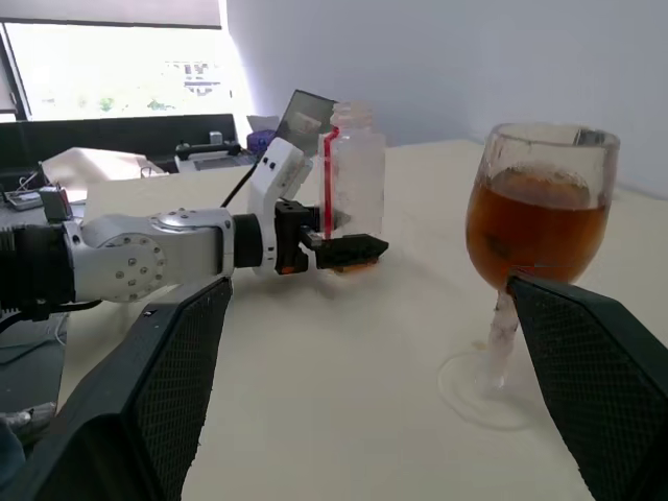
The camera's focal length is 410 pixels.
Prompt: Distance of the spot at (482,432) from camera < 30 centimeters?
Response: Yes

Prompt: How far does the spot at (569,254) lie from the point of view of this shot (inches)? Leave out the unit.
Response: 7.6

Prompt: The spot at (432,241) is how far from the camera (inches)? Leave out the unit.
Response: 19.0

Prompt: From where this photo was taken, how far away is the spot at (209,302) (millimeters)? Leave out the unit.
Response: 89

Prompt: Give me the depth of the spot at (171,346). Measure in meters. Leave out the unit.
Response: 0.069

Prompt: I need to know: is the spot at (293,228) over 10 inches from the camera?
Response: Yes

